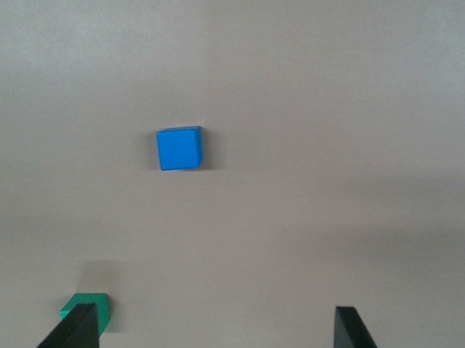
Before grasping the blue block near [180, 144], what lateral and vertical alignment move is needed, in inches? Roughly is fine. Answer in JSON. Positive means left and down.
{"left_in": 3, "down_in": -2}
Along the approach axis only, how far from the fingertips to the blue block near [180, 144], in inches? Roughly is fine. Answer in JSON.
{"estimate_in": 14}
